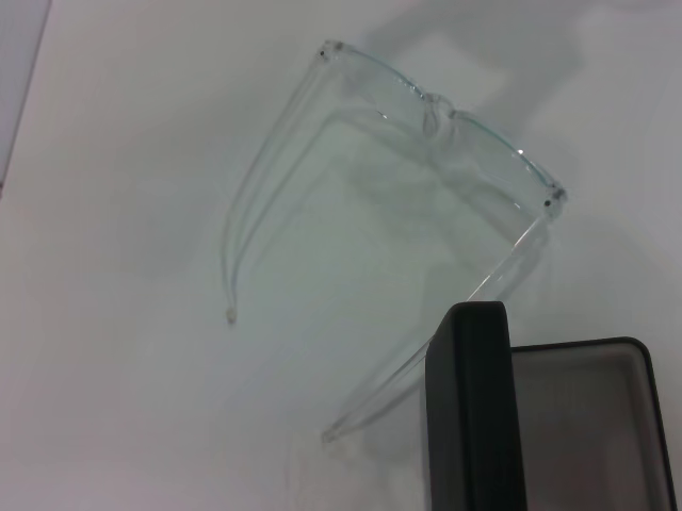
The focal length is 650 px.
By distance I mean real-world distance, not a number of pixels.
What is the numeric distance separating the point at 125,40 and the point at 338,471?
0.338 m

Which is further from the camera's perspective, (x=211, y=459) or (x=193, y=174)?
(x=193, y=174)

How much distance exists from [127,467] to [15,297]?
0.150 metres

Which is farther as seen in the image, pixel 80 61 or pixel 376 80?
pixel 80 61

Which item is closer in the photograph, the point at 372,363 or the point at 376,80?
the point at 372,363

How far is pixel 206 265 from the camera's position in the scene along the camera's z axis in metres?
0.366

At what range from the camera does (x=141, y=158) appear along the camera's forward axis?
0.416 metres

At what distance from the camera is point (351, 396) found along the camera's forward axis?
30.5 cm

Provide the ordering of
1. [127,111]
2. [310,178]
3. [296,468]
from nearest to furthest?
1. [296,468]
2. [310,178]
3. [127,111]

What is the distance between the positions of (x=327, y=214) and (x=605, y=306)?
0.144 meters

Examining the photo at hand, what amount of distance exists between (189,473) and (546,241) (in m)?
0.206

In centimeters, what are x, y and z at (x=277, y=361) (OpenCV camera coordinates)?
(-2.8, 5.2, 32.7)

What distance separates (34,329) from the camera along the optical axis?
0.401 m

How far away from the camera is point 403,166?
1.109ft

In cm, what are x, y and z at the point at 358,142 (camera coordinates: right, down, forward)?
(1.3, -6.4, 35.5)

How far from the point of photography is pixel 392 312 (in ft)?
1.025

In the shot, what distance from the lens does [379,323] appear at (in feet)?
1.028

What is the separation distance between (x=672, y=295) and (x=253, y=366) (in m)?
0.195

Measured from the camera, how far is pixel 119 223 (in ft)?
1.323

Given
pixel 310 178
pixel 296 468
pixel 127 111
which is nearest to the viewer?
pixel 296 468

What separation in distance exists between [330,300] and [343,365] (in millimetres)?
34

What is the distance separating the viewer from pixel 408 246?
0.321 m

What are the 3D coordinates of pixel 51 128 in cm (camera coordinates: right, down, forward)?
(-19.9, -9.2, 46.1)
